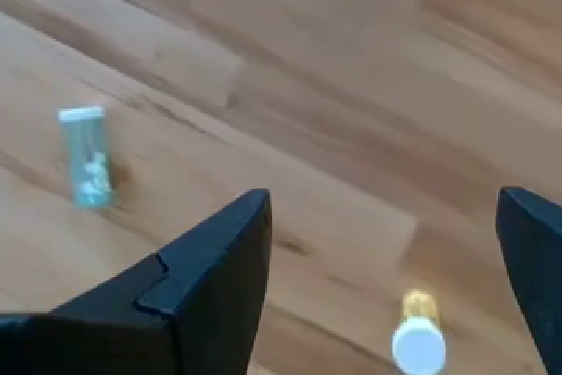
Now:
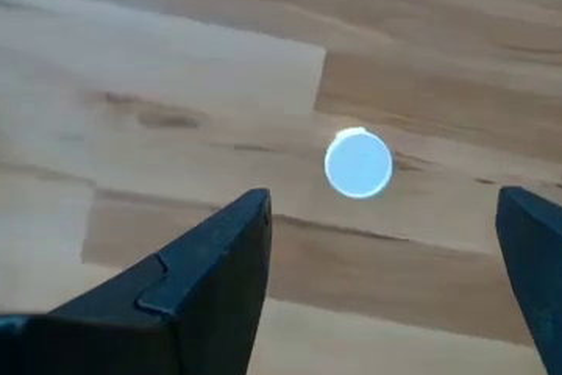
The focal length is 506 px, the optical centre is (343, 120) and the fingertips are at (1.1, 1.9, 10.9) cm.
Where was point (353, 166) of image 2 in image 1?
[414, 353]
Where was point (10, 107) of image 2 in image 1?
[173, 200]
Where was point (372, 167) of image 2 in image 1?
[430, 358]
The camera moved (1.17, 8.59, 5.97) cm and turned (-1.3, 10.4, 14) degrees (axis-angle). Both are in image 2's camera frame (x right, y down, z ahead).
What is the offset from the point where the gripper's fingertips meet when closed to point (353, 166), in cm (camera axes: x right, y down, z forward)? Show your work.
Match in image 1: (414, 353)
Lens distortion: small
With the camera's turn undone = (414, 353) rotated by (1.3, -10.4, -14) degrees = (374, 323)
Parallax in y = 323 - 166 = 157 px
Pixels from centre = 323 - 120 = 203 px
Depth = (focal length · move down - pixels from centre · move ahead) / parallax = (506 · 8.59 - 203 · 5.97) / 157 = (4346.54 - 1211.91) / 157 = 3134.63 / 157 = 20.0 cm
Right of the camera = (x - centre x) · depth / focal length = (353 - 343) · 20.0 / 506 = 0.4 cm
Down from the camera = (y - centre y) · depth / focal length = (166 - 120) · 20.0 / 506 = 1.8 cm
From the fingertips = (right, down, depth) - fingertips = (0.4, 1.8, 20.0) - (1.1, 1.9, 10.9) = (-0.7, -0.1, 9.1) cm
Would closing now pinch that exact spot? no
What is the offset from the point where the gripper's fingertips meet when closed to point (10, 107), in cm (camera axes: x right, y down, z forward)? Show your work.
Match in image 1: (173, 200)
Lens distortion: small
With the camera's turn undone = (173, 200) rotated by (1.3, -10.4, -14) degrees = (91, 247)
Parallax in y = 247 - 107 = 140 px
Pixels from centre = 247 - 120 = 127 px
Depth = (focal length · move down - pixels from centre · move ahead) / parallax = (506 · 8.59 - 127 · 5.97) / 140 = (4346.54 - 758.19) / 140 = 3588.35 / 140 = 25.6 cm
Right of the camera ≈ -17.1 cm
Down from the camera ≈ -0.7 cm
From the fingertips = (right, down, depth) - fingertips = (-17.1, -0.7, 25.6) - (1.1, 1.9, 10.9) = (-18.2, -2.6, 14.7) cm
Would closing now pinch that exact spot? no
